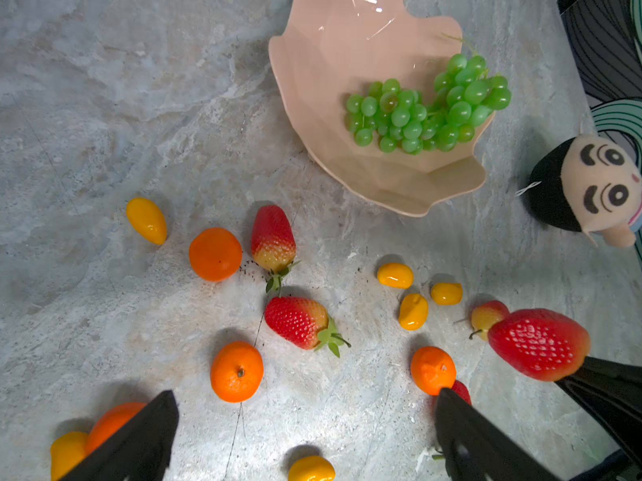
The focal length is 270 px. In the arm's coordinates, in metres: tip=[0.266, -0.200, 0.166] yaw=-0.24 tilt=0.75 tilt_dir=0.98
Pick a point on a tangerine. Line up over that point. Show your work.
Tangerine: pixel (236, 372)
Spot straight below the gripper: (256, 349)
Error right in the picture ≈ -0.016 m
Error up in the picture ≈ -0.014 m
Picture right, in the arm's axes = (cos(yaw), sin(yaw)) = (cos(-0.24), sin(-0.24)) = (0.971, -0.238)
Picture up, in the arm's axes = (-sin(yaw), cos(yaw)) = (0.238, 0.971)
Move = error right · picture right + error up · picture up = -0.016 · (0.971, -0.238) + (-0.014) · (0.238, 0.971) = (-0.019, -0.010) m
New position = tip + move = (0.266, -0.200) + (-0.019, -0.010) = (0.247, -0.210) m
Distance to move = √((-0.019)² + (-0.010)²) = 0.021 m
Lined up already (within 0.02 m)? 0.021 ≥ 0.02, so no
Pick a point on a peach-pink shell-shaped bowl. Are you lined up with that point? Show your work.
Peach-pink shell-shaped bowl: pixel (283, 83)
Spot straight below the gripper: (256, 349)
Error right in the picture ≈ 0.009 m
Error up in the picture ≈ 0.208 m
Picture right, in the arm's axes = (cos(yaw), sin(yaw)) = (cos(-0.24), sin(-0.24)) = (0.971, -0.238)
Picture up, in the arm's axes = (-sin(yaw), cos(yaw)) = (0.238, 0.971)
Move = error right · picture right + error up · picture up = 0.009 · (0.971, -0.238) + 0.208 · (0.238, 0.971) = (0.058, 0.200) m
New position = tip + move = (0.266, -0.200) + (0.058, 0.200) = (0.324, 0.000) m
Distance to move = √(0.058² + 0.200²) = 0.208 m
Lined up (within 0.02 m)? 0.208 ≥ 0.02, so no
